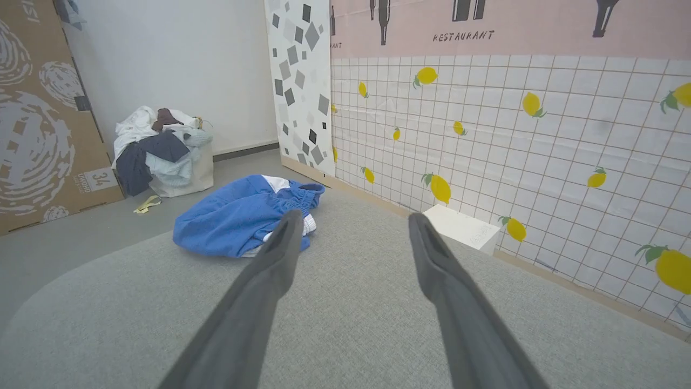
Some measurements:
- distance from camera to pixel x=105, y=321?
- 27.5 cm
- Depth to the white-grid wall at x=540, y=162, please.
- 68.5 cm
- How much distance lies between pixel x=496, y=260 and pixel x=105, y=321, point to point?
- 47.0 cm
- What's the camera depth reading for pixel x=148, y=348?
- 24.4 cm
- From the camera's point of view, is pixel x=627, y=27 more than 100 cm away? True or false?
- False
